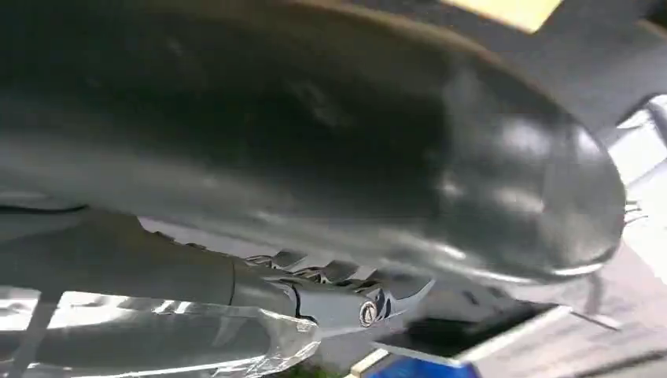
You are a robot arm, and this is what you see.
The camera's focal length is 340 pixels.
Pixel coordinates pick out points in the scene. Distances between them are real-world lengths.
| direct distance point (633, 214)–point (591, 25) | 366cm |
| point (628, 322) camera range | 379cm |
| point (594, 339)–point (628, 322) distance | 47cm |
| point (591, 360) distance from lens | 412cm |
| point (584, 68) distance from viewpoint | 196cm |
